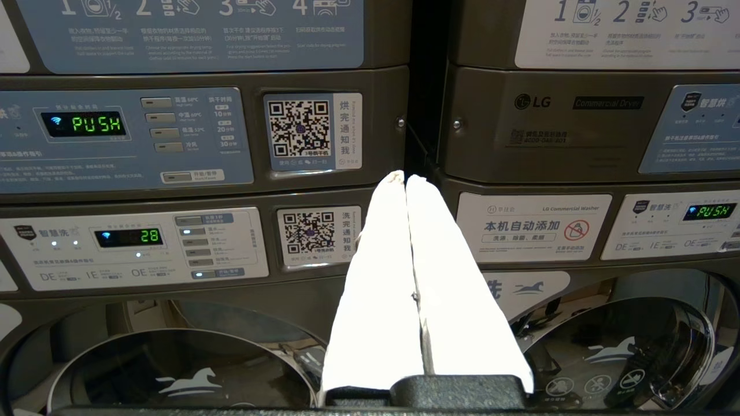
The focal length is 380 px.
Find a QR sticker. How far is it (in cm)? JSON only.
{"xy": [299, 117], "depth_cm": 39.6}
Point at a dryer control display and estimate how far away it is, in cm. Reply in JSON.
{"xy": [204, 244], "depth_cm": 45.4}
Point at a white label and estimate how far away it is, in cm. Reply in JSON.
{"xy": [528, 229], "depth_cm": 49.2}
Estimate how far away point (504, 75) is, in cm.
39.0
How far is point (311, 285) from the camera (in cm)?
51.4
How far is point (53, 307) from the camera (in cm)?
50.2
